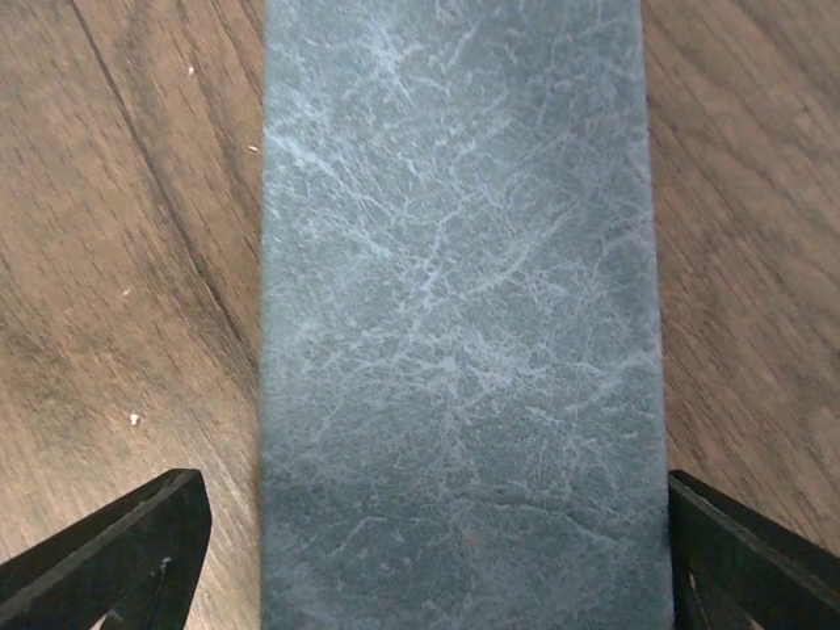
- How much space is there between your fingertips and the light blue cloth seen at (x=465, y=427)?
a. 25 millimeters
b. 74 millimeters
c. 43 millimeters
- a
